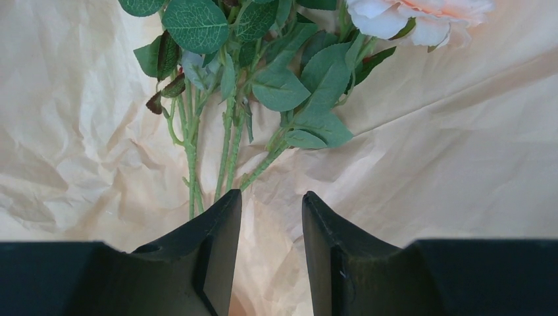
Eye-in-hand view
In this view, are the fingertips located to the right of the paper at pixel 444,169? Write 1 for yes and 0 for no.
0

State whether the rose appears to the left or right of the gripper in the photo.
Right

Down or up in the picture: which way must the paper at pixel 444,169 go to end up at the rose?
Up

